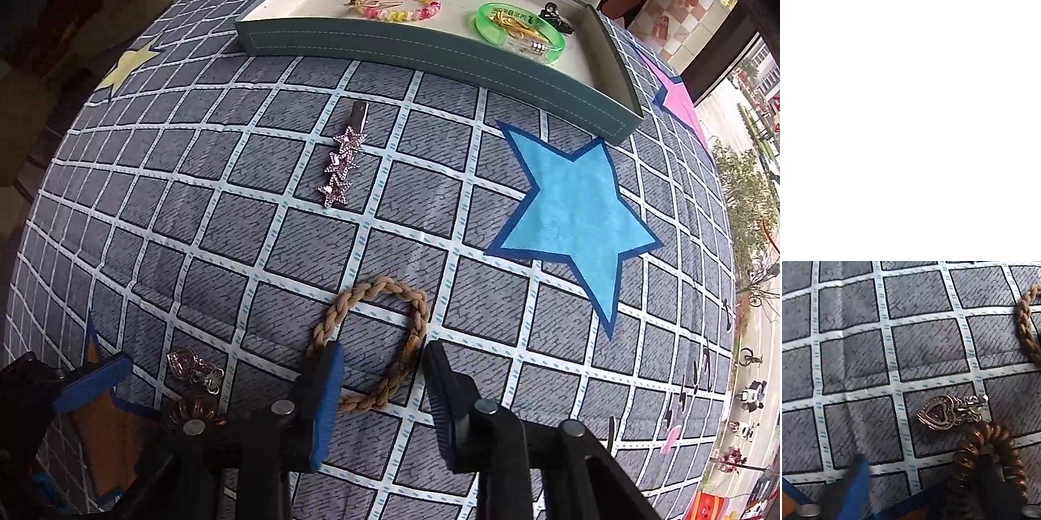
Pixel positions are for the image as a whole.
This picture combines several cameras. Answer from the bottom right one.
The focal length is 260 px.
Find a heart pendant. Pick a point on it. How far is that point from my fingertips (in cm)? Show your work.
Where the fingertips would meet: at (921, 462), depth ~ 13.1 cm
Heart pendant: at (940, 414), depth ~ 12.9 cm
Forward = object depth - fingertip depth = 12.9 - 13.1 = -0.2 cm
Right of the fingertips ~ 0.9 cm
Down from the fingertips ~ -2.5 cm
Straight-line distance = sqrt(forward**2 + right**2 + down**2) = sqrt((-0.2)**2 + 0.9**2 + (-2.5)**2) = 2.7 cm
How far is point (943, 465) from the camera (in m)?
0.126
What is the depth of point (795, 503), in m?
0.118
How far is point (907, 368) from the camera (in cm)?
13.8
